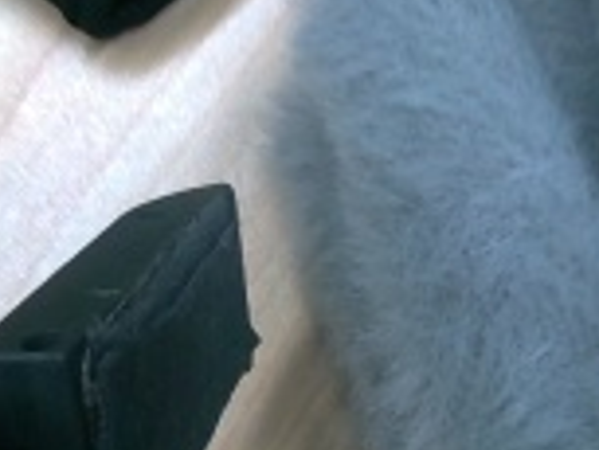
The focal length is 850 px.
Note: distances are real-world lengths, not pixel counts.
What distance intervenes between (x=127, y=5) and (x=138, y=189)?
0.087 ft

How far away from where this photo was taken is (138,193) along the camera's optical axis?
129 millimetres

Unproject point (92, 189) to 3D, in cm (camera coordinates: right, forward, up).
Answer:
(-2.8, 12.9, 0.5)

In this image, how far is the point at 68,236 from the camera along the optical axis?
127mm

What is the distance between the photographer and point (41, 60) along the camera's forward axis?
0.136m

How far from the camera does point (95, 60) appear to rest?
0.136 metres

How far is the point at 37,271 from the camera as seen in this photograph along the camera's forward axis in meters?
0.126

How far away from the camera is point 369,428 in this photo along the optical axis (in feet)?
0.365

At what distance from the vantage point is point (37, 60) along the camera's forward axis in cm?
13.6

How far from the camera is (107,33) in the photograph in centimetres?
13.2

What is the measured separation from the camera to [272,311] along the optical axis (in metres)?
0.115

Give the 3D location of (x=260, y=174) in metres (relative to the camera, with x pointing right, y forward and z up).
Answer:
(-0.005, 0.127, 0.007)

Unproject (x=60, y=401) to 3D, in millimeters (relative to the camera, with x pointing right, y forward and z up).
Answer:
(-18, 71, -14)
